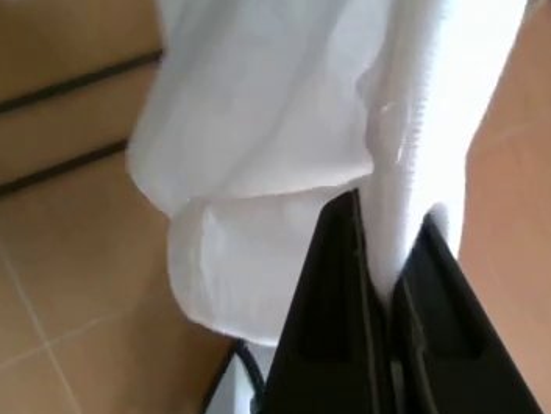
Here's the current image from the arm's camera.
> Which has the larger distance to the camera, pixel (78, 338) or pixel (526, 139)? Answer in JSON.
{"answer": "pixel (526, 139)"}
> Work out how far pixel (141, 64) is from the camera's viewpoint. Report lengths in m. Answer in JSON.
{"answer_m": 1.20}
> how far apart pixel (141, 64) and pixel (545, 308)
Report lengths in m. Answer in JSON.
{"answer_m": 1.17}
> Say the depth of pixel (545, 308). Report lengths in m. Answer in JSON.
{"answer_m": 1.27}
